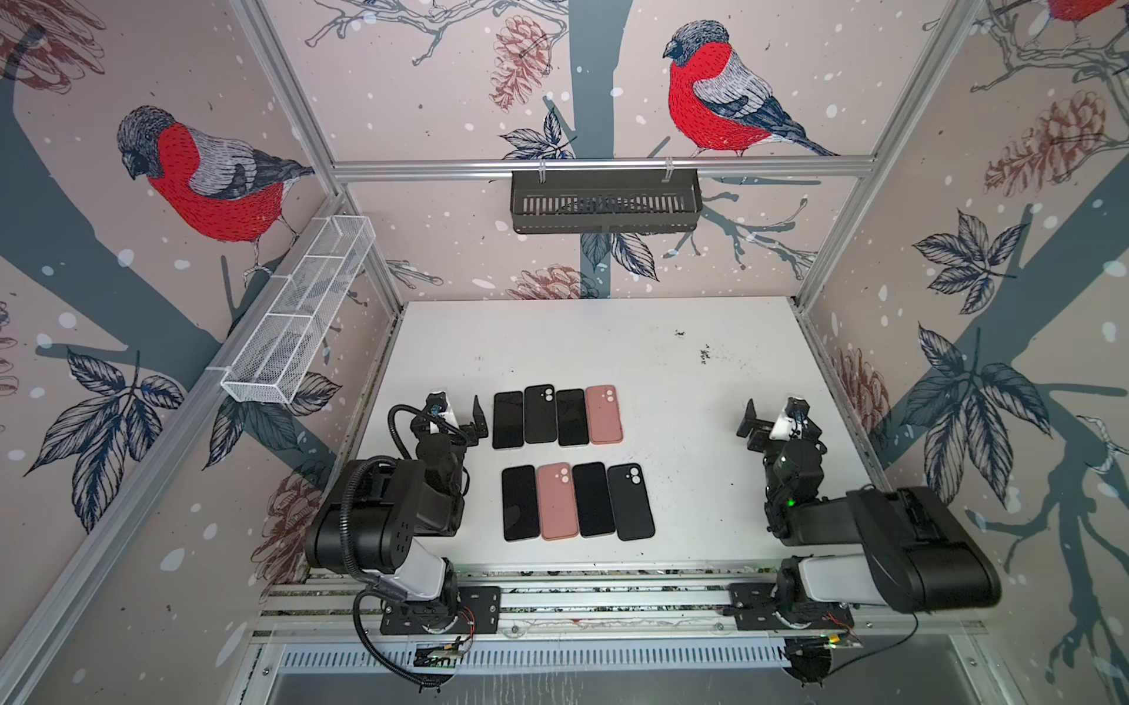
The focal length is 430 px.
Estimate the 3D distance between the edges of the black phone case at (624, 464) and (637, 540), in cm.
14.9
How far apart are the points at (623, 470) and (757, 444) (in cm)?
27.5
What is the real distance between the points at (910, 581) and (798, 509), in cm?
23.5
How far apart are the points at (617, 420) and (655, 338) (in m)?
0.294
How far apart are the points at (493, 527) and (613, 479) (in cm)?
25.9
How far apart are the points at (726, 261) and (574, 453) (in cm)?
68.7
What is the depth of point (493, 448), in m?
0.950
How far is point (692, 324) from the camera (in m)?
1.195
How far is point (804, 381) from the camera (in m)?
1.077
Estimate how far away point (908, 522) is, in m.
0.505
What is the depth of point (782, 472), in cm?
70.5
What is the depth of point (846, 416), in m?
1.047
